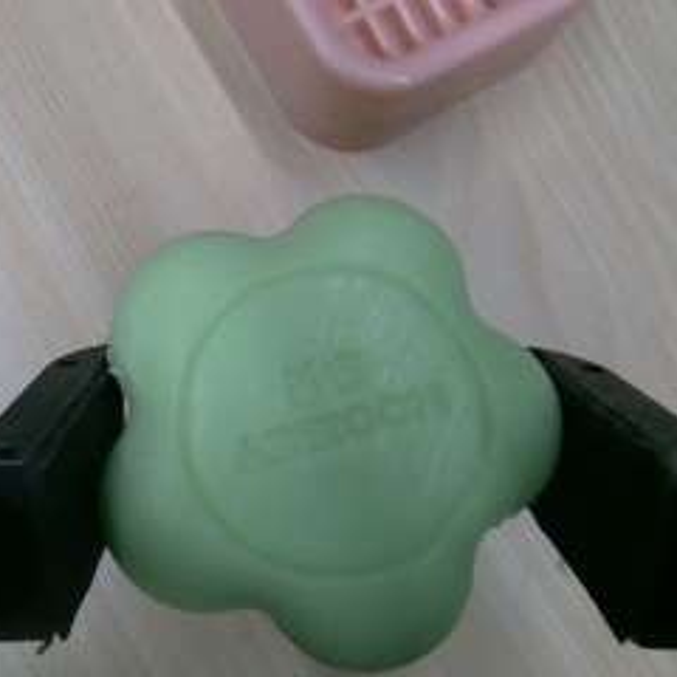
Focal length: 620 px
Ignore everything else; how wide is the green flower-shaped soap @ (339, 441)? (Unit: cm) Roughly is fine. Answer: Around 6 centimetres across.
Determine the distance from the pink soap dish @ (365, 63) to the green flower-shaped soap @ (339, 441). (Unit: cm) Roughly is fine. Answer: That's roughly 10 centimetres.
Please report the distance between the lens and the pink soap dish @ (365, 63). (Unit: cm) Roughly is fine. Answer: It's about 13 centimetres away.
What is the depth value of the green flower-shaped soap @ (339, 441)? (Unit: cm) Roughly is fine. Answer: I'd estimate 7 centimetres.
